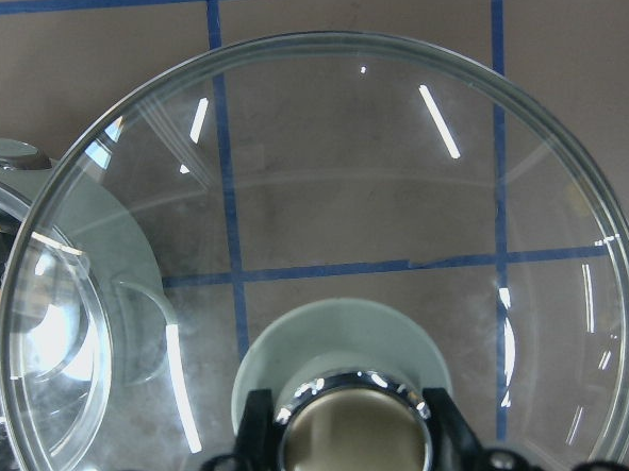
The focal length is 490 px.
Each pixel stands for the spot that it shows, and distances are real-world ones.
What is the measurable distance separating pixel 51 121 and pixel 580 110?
1.475 feet

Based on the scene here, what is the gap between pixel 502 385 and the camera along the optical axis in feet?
1.492

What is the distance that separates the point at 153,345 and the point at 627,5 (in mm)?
467

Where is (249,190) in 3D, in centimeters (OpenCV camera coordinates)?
(-5.5, -3.8, 41.4)

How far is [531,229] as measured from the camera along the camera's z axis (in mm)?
433

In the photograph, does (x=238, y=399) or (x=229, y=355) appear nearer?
(x=238, y=399)

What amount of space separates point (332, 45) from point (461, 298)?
12.69 inches

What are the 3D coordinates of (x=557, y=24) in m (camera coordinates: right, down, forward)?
(0.203, -0.177, 0.409)

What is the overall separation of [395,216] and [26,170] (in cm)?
28.5

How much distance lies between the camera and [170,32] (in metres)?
0.402

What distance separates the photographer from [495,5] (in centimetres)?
40.5

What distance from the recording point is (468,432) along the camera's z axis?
125 mm

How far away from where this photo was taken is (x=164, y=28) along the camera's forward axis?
1.316ft

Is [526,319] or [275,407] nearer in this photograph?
[275,407]

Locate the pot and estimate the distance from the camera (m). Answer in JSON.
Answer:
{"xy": [393, 191], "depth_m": 0.427}

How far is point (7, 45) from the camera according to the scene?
15.73 inches

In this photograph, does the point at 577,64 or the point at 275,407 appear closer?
the point at 275,407

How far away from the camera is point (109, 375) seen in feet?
1.101
